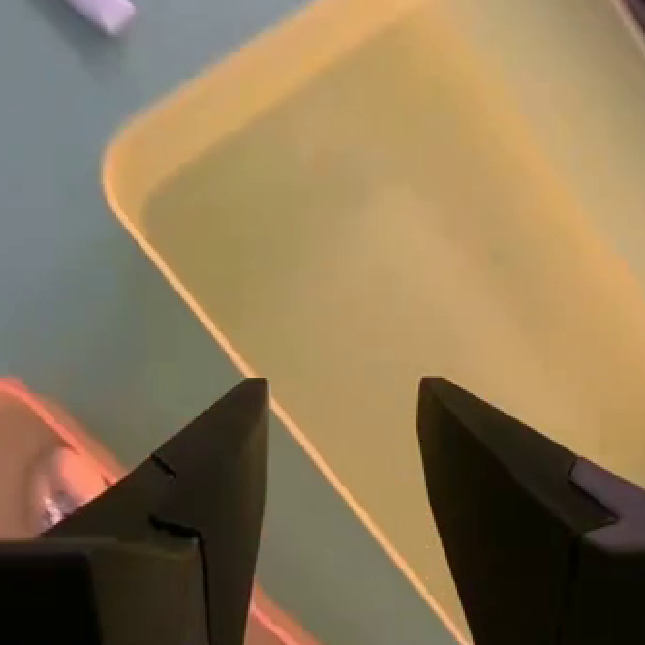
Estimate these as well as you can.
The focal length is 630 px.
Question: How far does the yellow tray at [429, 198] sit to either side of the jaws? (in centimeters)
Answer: 4.4 centimeters right

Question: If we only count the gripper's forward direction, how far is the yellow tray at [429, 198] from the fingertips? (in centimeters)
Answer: 17.3 centimeters

